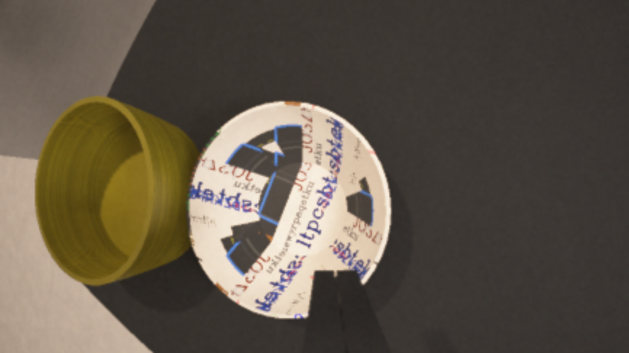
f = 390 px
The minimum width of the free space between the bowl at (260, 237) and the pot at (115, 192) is 0.3 inches.
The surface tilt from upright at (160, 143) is 3°.
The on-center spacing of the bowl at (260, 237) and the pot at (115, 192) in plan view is 5.8 inches.
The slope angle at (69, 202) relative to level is 86°.
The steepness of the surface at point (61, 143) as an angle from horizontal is 87°.
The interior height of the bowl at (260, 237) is 1.8 inches.
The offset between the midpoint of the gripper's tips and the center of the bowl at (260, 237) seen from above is 2.4 inches.
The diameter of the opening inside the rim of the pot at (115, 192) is 5.3 inches.
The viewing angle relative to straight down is 16°.
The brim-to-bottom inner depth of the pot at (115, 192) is 2.8 inches.
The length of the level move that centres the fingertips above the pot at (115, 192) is 8.2 inches.
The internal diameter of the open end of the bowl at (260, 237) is 5.3 inches.
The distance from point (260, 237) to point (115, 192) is 6.1 inches.
